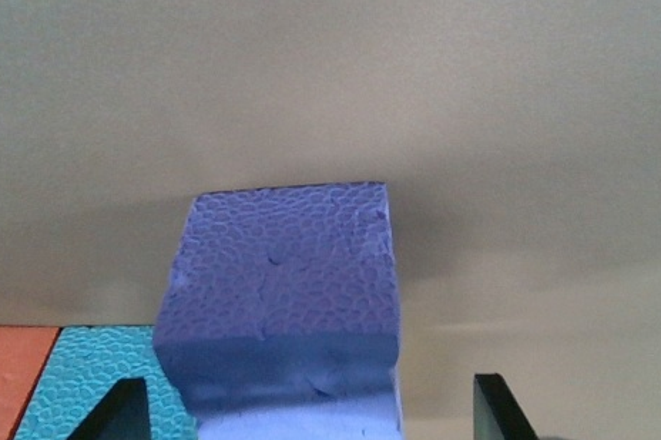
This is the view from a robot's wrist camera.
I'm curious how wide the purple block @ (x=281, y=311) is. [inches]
The purple block @ (x=281, y=311) measures 2.2 in across.
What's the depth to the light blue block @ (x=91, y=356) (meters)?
The camera is separated from the light blue block @ (x=91, y=356) by 0.196 m.
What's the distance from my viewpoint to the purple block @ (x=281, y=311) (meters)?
The estimated depth of the purple block @ (x=281, y=311) from the camera is 0.128 m.
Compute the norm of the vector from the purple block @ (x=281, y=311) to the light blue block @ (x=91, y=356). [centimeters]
A straight line from the purple block @ (x=281, y=311) to the light blue block @ (x=91, y=356) would be 10.7 cm long.
